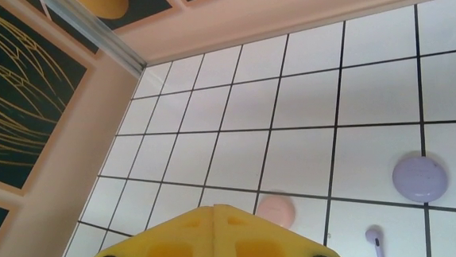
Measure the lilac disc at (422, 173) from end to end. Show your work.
True span ≈ 5.0 cm
Endpoints: (413, 200), (428, 156)
Apparent span = sqrt((428 - 413)^2 + (200 - 156)^2) = 46 px
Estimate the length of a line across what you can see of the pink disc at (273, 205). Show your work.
True span ≈ 4.9 cm
Endpoints: (260, 200), (296, 216)
Apparent span = sqrt((296 - 260)^2 + (216 - 200)^2) = 39 px
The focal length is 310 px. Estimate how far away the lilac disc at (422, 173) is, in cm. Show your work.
Depth = focal length * true span / apparent span = 310 * 5.0 / 46 = 33.7 cm
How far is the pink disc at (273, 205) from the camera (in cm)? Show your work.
Depth = focal length * true span / apparent span = 310 * 4.9 / 39 = 38.9 cm
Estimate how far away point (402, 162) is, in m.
0.343
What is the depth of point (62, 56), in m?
0.729
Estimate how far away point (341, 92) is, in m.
0.454
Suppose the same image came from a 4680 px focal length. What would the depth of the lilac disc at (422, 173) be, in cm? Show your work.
Depth = focal length * true span / apparent span = 4680 * 5.0 / 46 = 508.7 cm
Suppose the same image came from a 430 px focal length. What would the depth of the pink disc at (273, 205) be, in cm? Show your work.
Depth = focal length * true span / apparent span = 430 * 4.9 / 39 = 54.0 cm
